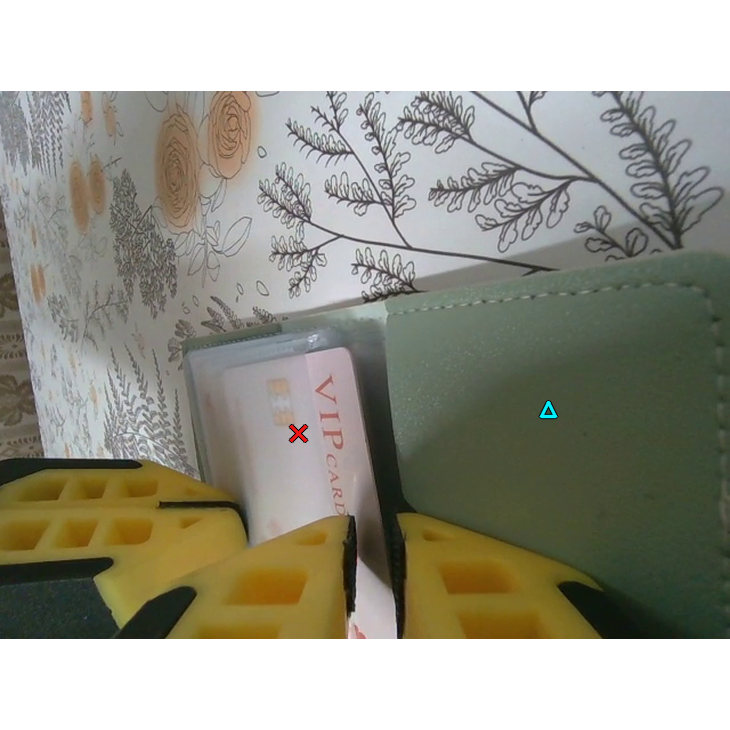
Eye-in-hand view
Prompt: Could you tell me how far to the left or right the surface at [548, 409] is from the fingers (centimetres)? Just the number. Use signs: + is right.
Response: +2.6

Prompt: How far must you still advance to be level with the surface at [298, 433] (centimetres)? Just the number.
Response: 2.2

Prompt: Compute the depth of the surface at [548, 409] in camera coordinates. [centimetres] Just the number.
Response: 6.8

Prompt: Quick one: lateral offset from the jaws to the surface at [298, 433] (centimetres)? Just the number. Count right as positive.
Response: -1.8

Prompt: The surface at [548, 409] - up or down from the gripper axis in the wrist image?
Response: up

